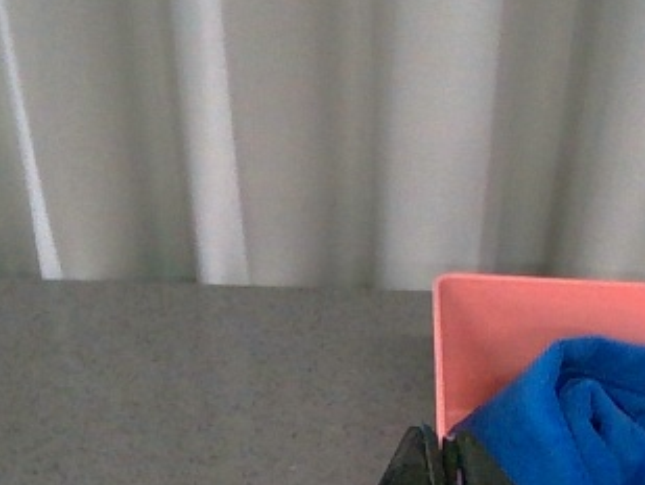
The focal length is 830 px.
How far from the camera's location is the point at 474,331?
0.542 metres

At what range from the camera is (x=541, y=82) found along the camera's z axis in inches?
25.37

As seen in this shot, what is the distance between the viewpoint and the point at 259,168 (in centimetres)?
67.1

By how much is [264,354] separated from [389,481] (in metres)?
0.556

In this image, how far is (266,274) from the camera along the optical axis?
724 mm

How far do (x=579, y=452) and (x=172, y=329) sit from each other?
35.8cm

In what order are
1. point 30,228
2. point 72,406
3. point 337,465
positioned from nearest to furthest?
point 337,465 → point 72,406 → point 30,228

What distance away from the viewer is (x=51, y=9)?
2.042 feet

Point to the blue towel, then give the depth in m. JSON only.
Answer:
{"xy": [602, 454], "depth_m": 0.416}

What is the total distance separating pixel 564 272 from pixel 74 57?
1.454 ft

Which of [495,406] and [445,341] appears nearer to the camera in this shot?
[495,406]

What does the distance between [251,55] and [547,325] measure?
0.291 m

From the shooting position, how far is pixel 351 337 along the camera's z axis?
2.157 feet

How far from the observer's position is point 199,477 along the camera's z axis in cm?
51.8

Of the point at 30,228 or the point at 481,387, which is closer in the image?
the point at 481,387

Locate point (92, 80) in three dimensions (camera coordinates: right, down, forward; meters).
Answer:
(-0.180, -0.127, 0.664)

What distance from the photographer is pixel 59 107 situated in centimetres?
66.0

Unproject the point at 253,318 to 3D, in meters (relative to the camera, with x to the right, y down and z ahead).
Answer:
(-0.056, 0.062, 0.679)
